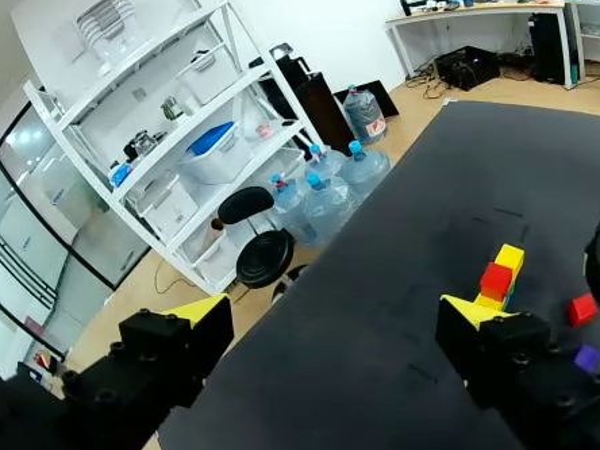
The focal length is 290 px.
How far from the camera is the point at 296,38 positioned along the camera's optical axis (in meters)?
1.847

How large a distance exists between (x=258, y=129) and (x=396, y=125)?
1117mm

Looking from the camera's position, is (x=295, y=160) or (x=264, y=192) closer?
(x=264, y=192)

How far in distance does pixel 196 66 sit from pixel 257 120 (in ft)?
2.564

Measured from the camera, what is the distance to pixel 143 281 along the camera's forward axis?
2.556 metres

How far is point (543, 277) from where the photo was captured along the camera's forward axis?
29.3cm

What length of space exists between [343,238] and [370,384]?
300mm

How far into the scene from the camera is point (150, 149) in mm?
1275

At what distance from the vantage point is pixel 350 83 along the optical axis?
2.234 meters

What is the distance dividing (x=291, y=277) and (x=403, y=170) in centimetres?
104.2

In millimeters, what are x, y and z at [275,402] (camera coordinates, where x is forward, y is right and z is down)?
(403, -49, 293)

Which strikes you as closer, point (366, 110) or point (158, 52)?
point (158, 52)

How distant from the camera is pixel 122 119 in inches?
56.36

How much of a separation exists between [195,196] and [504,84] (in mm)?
2544

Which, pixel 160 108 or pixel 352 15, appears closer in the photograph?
pixel 160 108

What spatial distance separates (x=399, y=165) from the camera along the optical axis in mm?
633

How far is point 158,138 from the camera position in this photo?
139.2 centimetres

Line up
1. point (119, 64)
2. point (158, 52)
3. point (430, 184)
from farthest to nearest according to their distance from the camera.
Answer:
point (158, 52) > point (119, 64) > point (430, 184)

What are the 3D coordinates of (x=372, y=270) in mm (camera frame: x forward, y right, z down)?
(486, 125, 82)

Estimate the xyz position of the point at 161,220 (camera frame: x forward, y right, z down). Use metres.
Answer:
(1.374, -0.731, -0.006)

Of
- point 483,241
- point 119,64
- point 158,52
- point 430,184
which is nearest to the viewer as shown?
point 483,241

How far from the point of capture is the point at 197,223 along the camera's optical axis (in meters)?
1.476

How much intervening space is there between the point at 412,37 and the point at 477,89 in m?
1.011
